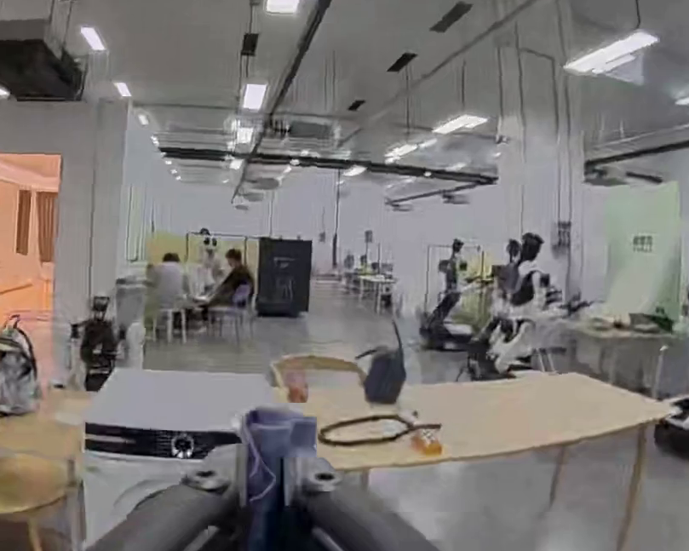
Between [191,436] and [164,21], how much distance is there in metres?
8.180

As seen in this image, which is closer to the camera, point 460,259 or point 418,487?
point 418,487

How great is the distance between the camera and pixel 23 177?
5.444m

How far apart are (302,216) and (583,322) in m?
5.774

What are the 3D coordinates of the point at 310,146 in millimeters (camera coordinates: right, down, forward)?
(-635, -2519, 9269)

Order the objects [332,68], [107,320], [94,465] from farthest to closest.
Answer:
[332,68] → [107,320] → [94,465]

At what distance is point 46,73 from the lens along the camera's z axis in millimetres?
4508

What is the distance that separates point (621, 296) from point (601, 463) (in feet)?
7.305

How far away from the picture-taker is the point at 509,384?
7.851ft

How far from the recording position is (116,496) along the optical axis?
1231mm

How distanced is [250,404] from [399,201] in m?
7.976

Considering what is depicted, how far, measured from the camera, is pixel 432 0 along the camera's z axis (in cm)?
674.3

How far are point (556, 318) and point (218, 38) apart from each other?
7.445 m

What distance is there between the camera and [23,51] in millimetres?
3995

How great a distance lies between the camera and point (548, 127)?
6344 millimetres

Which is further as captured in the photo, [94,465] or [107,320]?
[107,320]

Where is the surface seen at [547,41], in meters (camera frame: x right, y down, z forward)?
(3.109, -3.332, 6.269)

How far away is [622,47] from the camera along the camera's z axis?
3992 mm

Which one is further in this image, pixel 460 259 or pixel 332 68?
pixel 332 68

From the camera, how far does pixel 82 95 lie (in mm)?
5646

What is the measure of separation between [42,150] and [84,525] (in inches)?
223.27

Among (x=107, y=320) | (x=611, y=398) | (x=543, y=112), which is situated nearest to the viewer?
(x=611, y=398)

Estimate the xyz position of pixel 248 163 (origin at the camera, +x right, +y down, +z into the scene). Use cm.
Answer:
(-174.0, -204.6, 858.2)
